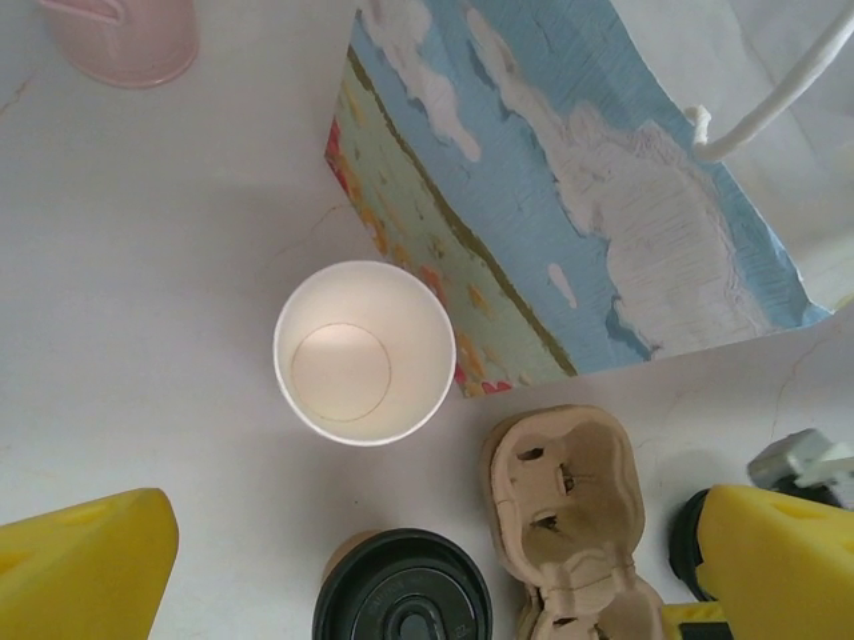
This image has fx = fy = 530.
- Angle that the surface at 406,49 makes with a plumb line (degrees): 1 deg
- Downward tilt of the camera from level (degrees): 68 deg
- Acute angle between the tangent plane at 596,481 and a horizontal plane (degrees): 70 deg
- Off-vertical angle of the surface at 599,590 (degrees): 83 deg
